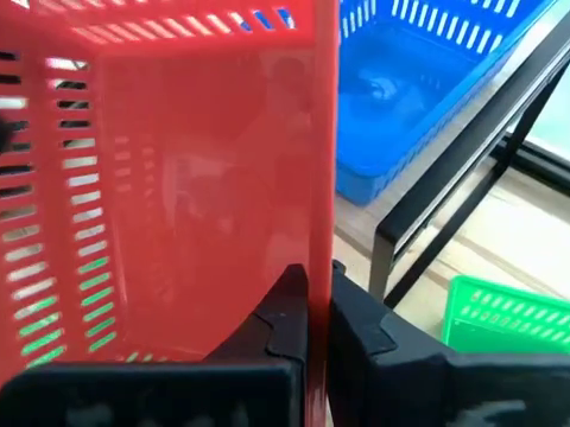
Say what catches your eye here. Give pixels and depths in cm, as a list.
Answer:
- red basket (162, 178): 16.1 cm

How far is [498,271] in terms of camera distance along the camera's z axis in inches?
12.96

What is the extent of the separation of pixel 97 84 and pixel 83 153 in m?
0.028

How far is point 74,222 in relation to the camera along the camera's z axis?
152 millimetres

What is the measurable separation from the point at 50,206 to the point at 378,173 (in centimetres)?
13.0

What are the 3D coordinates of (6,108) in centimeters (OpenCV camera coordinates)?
(-9.3, -3.5, 12.6)

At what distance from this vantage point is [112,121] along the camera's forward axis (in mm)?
156

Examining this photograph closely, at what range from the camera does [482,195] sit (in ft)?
1.195

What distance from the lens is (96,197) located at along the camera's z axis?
159mm

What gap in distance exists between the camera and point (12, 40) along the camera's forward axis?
0.123 metres

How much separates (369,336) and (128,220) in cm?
13.0

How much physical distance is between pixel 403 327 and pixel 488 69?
0.157m

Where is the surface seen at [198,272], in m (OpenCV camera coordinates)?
(-0.037, 0.025, 0.165)

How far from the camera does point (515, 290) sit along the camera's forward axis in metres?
0.264

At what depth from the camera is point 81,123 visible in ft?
0.503

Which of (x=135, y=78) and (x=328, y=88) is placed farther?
(x=135, y=78)

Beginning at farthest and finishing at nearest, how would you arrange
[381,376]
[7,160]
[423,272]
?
[423,272] → [7,160] → [381,376]

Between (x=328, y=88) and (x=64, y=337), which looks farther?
(x=64, y=337)
